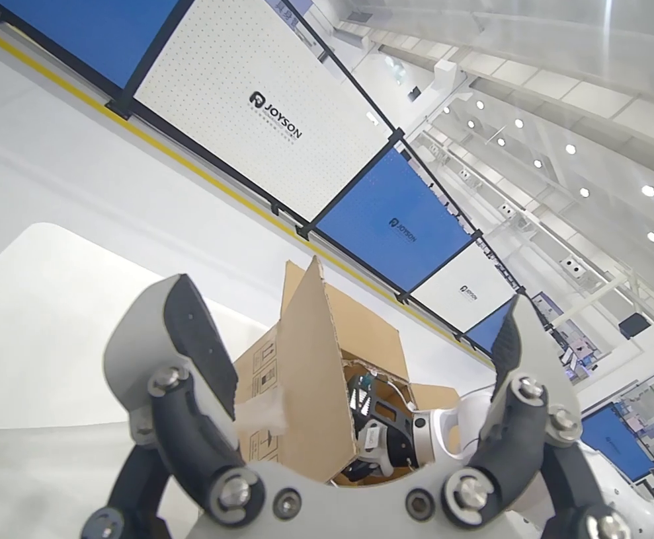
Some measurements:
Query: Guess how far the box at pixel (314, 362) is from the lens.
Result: Roughly 305 mm from the viewpoint.
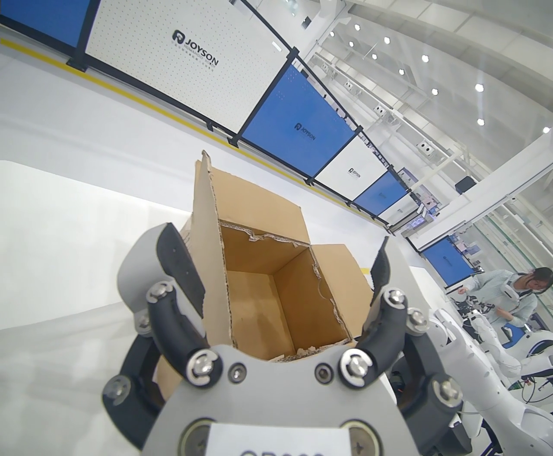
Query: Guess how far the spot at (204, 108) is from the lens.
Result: Roughly 2086 mm from the viewpoint.
